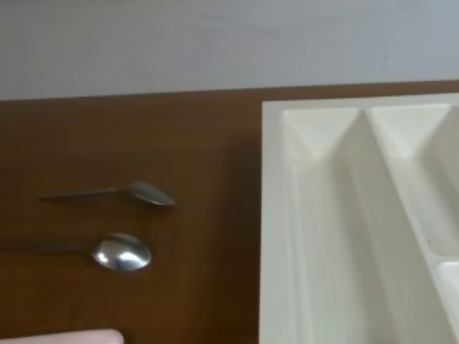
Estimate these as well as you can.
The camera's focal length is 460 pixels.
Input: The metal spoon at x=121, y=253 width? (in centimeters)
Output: roughly 2.6 centimetres
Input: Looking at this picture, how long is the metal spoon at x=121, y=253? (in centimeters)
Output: roughly 4.0 centimetres
